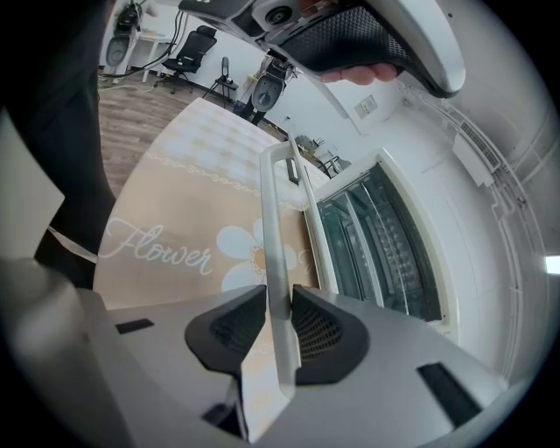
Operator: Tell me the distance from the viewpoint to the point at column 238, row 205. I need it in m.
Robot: approximately 0.263 meters
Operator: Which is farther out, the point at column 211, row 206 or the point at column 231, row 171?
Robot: the point at column 231, row 171
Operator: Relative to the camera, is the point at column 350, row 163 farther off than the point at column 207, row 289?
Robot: yes
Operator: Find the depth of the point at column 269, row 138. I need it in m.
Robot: approximately 0.504 meters
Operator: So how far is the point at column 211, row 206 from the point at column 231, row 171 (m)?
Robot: approximately 0.113 meters
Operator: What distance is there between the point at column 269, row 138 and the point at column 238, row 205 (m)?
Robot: approximately 0.403 meters
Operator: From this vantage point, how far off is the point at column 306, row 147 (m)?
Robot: approximately 2.985 meters
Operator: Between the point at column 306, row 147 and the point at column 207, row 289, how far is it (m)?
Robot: approximately 3.515 meters
